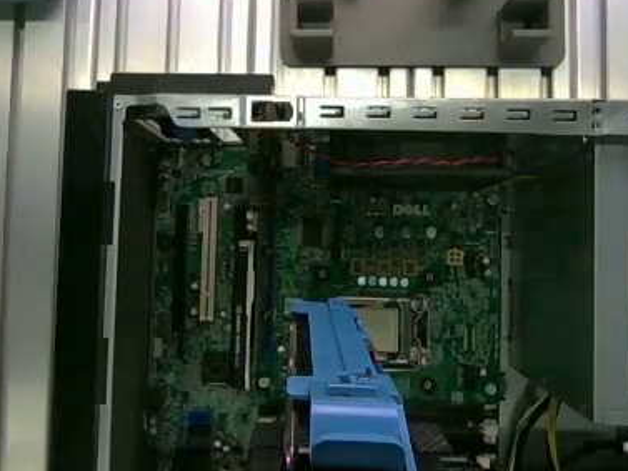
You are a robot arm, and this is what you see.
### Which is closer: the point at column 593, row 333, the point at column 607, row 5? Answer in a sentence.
Comparing the point at column 593, row 333 with the point at column 607, row 5, the nearer to the camera is the point at column 593, row 333.

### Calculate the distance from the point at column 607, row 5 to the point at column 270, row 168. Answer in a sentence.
Going straight from the point at column 607, row 5 to the point at column 270, row 168 covers 278 millimetres.

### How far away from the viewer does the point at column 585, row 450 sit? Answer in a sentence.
The picture puts the point at column 585, row 450 at a depth of 471 millimetres.

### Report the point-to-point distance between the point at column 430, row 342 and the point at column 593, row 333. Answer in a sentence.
Measured in 3D, the distance from the point at column 430, row 342 to the point at column 593, row 333 is 154 millimetres.

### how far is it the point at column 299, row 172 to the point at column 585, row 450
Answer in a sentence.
The real-world distance between the point at column 299, row 172 and the point at column 585, row 450 is approximately 280 millimetres.

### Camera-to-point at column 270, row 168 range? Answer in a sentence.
From where the picture was taken, the point at column 270, row 168 is about 468 millimetres away.

